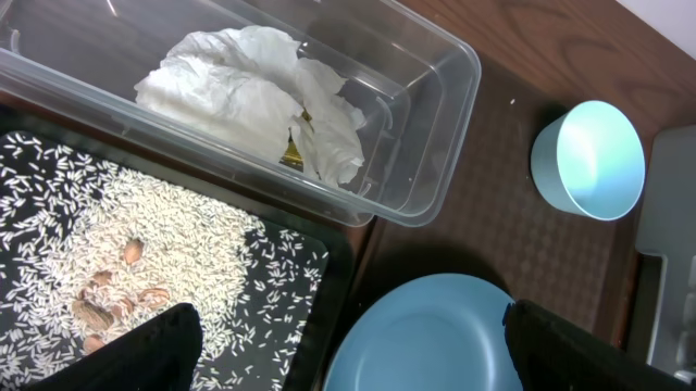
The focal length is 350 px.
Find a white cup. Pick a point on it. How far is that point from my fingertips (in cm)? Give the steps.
Where the fingertips would meet: pixel (346, 321), depth: about 9.5 cm
White cup: pixel (588, 159), depth: about 39.1 cm
Ahead = object depth - fingertip depth = 39.1 - 9.5 = 29.6 cm
Right of the fingertips: about 26.7 cm
Down from the fingertips: about -7.5 cm
Total distance = sqrt(ahead^2 + right^2 + down^2) = sqrt(29.6^2 + 26.7^2 + (-7.5)^2) = 40.6 cm
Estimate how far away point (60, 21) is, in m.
0.255
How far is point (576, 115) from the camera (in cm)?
36.6
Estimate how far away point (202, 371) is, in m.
0.263
